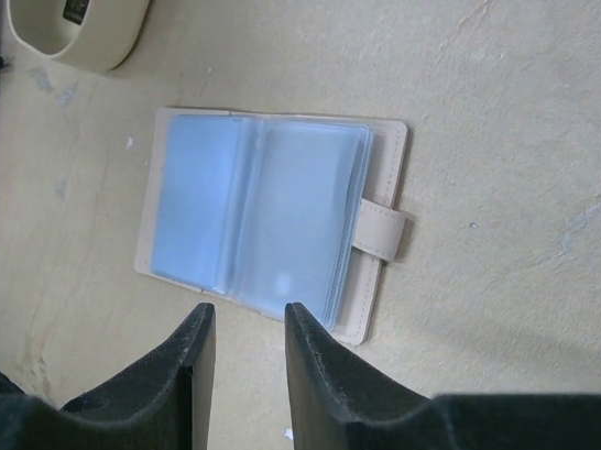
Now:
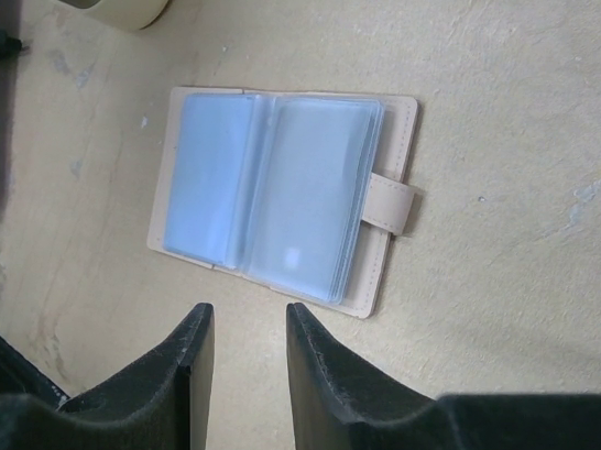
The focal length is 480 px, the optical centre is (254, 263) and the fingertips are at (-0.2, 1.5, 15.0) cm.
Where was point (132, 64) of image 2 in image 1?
[117, 83]
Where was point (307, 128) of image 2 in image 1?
[296, 152]
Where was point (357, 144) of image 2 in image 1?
[346, 170]
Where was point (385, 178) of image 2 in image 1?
[375, 204]
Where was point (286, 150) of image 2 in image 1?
[275, 174]
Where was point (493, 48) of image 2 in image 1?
[482, 74]
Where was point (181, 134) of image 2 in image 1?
[167, 156]
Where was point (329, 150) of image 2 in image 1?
[318, 175]
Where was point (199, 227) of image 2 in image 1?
[187, 250]
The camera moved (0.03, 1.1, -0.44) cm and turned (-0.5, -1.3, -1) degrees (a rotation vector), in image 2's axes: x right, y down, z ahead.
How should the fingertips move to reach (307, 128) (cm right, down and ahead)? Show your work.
In image 1: (296, 152)
Lens distortion: small
Corrected for the turn = (296, 152) rotated by (0.5, 1.3, 1) degrees = (309, 148)
Shift in y = 148 - 128 = 20 px
Pixels from centre = 148 - 263 = -115 px
Depth = (focal length * move down - pixels from centre * move ahead) / shift = (480 * 1.1 - (-115) * (-0.44)) / 20 = (528 - 50.6) / 20 = 477.4 / 20 = 23.9 cm
Right of the camera = (x - centre x) * depth / focal length = (307 - 254) * 23.9 / 480 = 2.6 cm
Down from the camera = (y - centre y) * depth / focal length = (128 - 263) * 23.9 / 480 = -6.7 cm
Offset = (right, down, depth) - fingertips = (2.6, -6.7, 23.9) - (-0.2, 1.5, 15.0) = (2.8, -8.2, 8.9) cm
Between the fingers? no
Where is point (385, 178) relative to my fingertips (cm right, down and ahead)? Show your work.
In image 1: (375, 204)
Lens distortion: small
Corrected for the turn = (375, 204) rotated by (0.5, 1.3, 1) degrees = (388, 202)
Shift in y = 202 - 178 = 24 px
Pixels from centre = 202 - 263 = -61 px
Depth = (focal length * move down - pixels from centre * move ahead) / shift = (480 * 1.1 - (-61) * (-0.44)) / 24 = (528 - 26.84) / 24 = 501.16 / 24 = 20.9 cm
Right of the camera = (x - centre x) * depth / focal length = (385 - 254) * 20.9 / 480 = 5.7 cm
Down from the camera = (y - centre y) * depth / focal length = (178 - 263) * 20.9 / 480 = -3.7 cm
Offset = (right, down, depth) - fingertips = (5.7, -3.7, 20.9) - (-0.2, 1.5, 15.0) = (5.9, -5.2, 5.9) cm
Between the fingers? no
